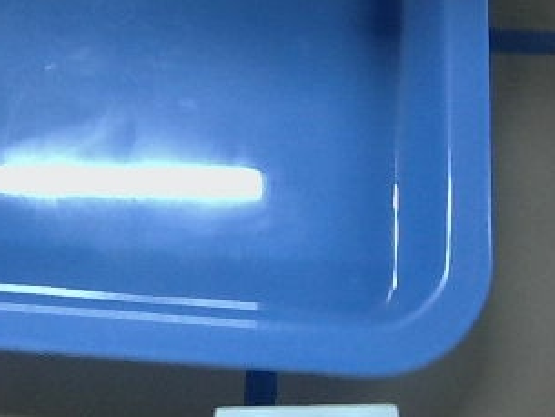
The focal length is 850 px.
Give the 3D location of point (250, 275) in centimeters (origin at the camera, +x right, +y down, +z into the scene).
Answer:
(-0.9, 2.2, 27.8)

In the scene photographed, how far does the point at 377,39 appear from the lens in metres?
0.314

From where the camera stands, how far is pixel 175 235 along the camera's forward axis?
0.285 metres

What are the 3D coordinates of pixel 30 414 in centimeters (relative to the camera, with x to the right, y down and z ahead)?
(-7.8, 6.5, 26.2)

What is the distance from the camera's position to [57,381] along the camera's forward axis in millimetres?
266

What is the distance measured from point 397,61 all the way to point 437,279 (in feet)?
0.315

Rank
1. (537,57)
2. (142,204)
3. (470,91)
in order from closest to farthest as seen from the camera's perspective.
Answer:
(470,91) < (142,204) < (537,57)

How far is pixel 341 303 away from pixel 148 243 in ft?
0.222

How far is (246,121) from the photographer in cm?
30.1

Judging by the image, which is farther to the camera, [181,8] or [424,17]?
[181,8]

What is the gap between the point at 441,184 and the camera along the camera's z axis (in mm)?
263

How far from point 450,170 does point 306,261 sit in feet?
0.182

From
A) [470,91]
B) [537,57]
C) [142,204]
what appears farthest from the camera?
[537,57]

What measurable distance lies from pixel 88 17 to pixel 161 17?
28 mm

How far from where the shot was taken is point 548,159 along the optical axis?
29.3cm

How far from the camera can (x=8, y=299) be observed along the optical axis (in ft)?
0.840

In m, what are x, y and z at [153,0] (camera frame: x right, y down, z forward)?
(-0.047, -0.079, 0.323)

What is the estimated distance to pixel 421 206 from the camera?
27.2 cm

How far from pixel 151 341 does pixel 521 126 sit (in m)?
0.149

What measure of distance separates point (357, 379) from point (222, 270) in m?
0.056

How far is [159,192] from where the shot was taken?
0.291m

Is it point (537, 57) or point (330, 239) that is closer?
point (330, 239)

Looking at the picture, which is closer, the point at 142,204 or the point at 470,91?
the point at 470,91
